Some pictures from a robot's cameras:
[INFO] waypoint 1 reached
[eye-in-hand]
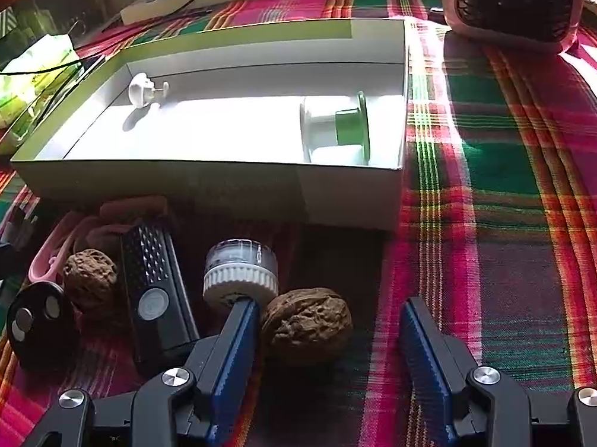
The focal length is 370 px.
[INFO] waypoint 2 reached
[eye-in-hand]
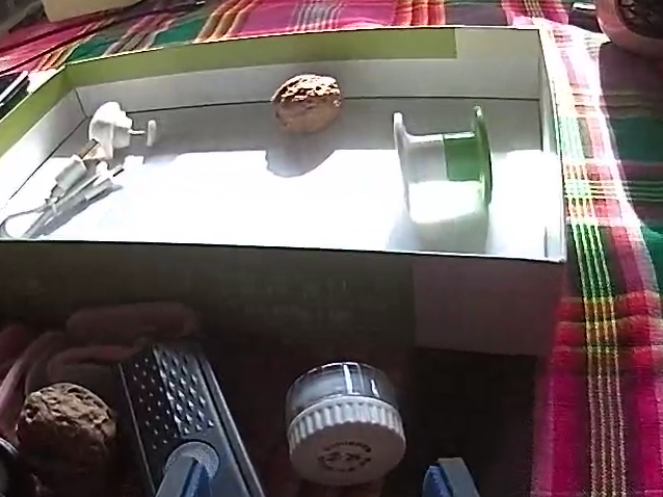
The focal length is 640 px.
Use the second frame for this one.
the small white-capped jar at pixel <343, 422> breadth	1.0 inches
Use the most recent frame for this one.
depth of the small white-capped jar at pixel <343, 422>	5.4 inches
